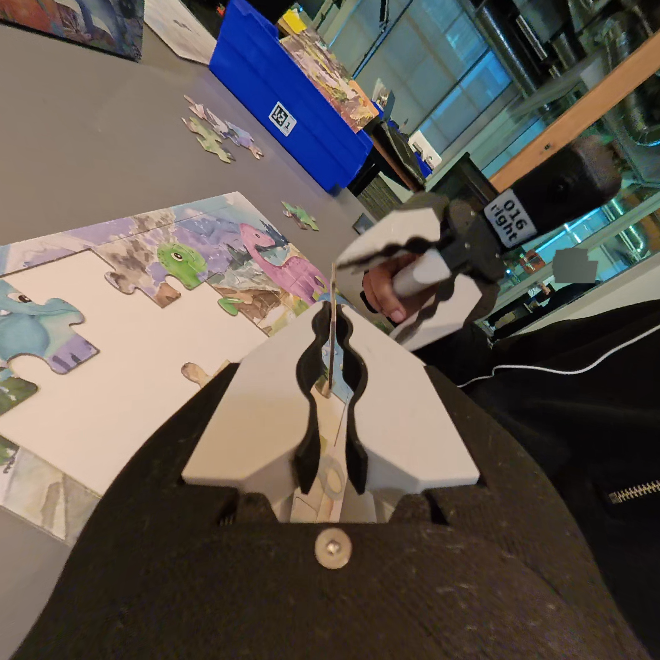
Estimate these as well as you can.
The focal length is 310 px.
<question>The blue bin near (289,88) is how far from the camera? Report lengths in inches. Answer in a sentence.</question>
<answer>Relative to the camera, the blue bin near (289,88) sits at a depth of 19.8in.</answer>
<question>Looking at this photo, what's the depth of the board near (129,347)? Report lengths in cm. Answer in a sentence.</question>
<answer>The camera sees the board near (129,347) at a depth of 15.8cm.</answer>
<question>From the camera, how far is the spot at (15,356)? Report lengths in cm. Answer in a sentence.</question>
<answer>The spot at (15,356) sits 12.5cm from the camera.</answer>
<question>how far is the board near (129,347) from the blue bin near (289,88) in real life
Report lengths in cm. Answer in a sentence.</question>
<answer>Measured point to point, the blue bin near (289,88) and the board near (129,347) are 52.4cm apart.</answer>
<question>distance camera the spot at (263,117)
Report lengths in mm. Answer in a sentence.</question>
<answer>Looking through the camera, the spot at (263,117) is about 537mm away.</answer>
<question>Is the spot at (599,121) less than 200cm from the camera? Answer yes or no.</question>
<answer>No.</answer>
